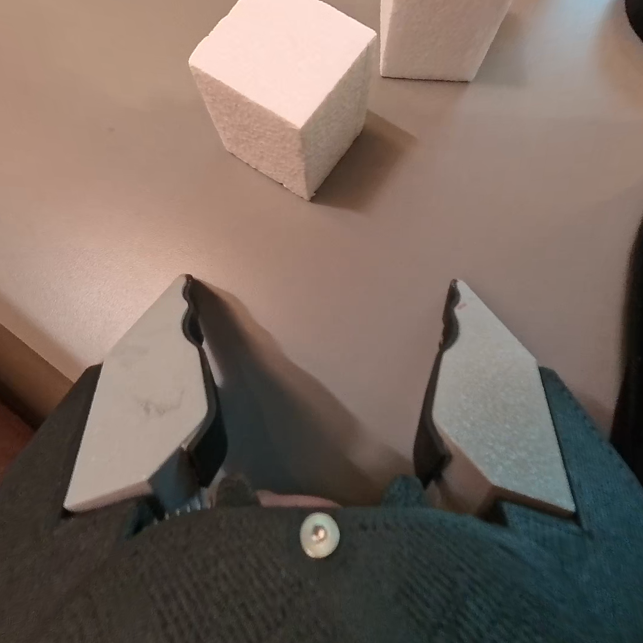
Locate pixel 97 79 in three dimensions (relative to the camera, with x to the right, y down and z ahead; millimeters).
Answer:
(-116, -126, 165)

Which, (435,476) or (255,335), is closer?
(435,476)

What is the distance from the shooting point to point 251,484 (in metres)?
0.14

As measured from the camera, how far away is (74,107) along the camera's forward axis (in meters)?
0.16

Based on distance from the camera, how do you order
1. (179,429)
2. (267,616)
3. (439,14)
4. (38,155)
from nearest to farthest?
(267,616) → (179,429) → (439,14) → (38,155)

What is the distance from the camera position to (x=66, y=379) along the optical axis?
0.478 feet

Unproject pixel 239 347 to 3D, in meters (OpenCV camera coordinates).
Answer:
(-0.036, 0.011, 0.144)

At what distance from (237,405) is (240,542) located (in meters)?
0.09

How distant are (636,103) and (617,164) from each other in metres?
0.04

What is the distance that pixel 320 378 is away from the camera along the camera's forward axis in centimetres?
14.2

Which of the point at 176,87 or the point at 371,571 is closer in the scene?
the point at 371,571

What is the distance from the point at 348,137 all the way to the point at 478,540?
0.15 meters

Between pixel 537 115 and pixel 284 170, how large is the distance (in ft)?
0.44

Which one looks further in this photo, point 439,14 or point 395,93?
point 395,93

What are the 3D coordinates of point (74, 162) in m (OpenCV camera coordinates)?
(-0.121, -0.078, 0.157)

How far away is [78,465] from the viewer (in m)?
0.06

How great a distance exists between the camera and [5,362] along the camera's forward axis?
0.15 metres

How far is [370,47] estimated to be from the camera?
0.372 feet

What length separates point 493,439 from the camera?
69 mm

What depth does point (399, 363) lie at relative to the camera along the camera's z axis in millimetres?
143

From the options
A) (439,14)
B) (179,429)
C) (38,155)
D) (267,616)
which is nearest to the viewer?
(267,616)

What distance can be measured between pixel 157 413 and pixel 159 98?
0.17 metres

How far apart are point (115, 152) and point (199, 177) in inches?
1.75
